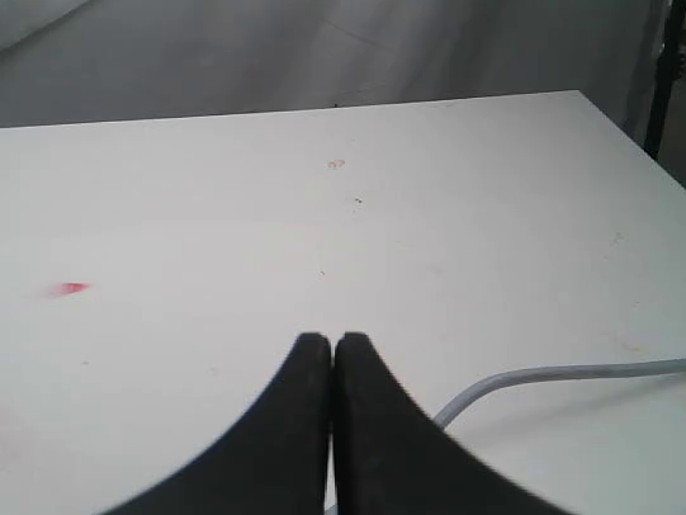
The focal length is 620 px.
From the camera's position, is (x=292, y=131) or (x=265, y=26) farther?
(x=265, y=26)

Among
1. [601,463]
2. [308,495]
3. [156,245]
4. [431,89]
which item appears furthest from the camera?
[431,89]

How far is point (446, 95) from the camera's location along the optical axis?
0.974 m

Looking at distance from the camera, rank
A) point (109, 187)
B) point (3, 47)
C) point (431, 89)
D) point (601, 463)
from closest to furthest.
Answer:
point (601, 463)
point (109, 187)
point (3, 47)
point (431, 89)

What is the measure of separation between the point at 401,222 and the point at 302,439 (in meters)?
0.404

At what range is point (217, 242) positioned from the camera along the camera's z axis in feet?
1.501

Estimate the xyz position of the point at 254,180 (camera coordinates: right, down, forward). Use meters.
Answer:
(-0.076, -0.066, 0.534)

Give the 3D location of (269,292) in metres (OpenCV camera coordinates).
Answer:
(-0.048, 0.023, 0.409)

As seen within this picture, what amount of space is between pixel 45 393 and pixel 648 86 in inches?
39.89

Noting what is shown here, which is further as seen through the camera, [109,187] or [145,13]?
[145,13]

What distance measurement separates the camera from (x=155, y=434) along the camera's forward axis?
31.7 cm

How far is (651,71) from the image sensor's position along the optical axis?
3.327 feet

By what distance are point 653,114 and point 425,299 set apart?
2.653 ft

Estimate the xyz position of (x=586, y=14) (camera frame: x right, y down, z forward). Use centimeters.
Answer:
(36.3, -36.3, 94.0)

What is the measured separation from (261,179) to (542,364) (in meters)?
0.285

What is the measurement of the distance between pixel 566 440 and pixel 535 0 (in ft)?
2.551

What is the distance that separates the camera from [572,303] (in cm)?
39.7

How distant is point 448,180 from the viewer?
1.730 feet

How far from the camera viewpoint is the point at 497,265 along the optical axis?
16.92 inches

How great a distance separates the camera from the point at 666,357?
0.359 metres

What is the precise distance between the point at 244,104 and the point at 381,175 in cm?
47.4

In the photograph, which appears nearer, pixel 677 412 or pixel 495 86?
pixel 677 412

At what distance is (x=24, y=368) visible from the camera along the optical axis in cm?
35.6
